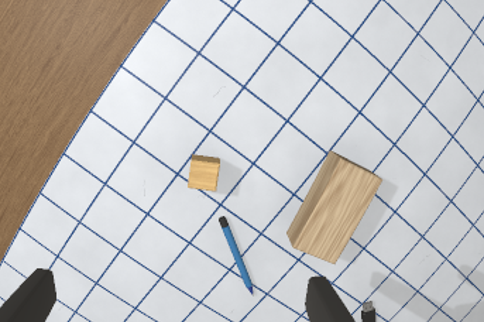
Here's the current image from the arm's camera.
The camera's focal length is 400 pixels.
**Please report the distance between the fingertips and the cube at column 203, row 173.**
I estimate 23.2 cm.

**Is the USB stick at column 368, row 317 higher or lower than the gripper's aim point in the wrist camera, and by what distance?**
Looks like 20.6 cm down.

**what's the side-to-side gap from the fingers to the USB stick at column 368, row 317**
21.2 cm to the right.

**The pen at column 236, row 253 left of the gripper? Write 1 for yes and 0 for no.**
0

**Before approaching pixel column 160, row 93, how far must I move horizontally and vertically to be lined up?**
Move the gripper 3.6 cm to the left and 5.7 cm up.

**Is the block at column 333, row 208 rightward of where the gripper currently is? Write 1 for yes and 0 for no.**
1

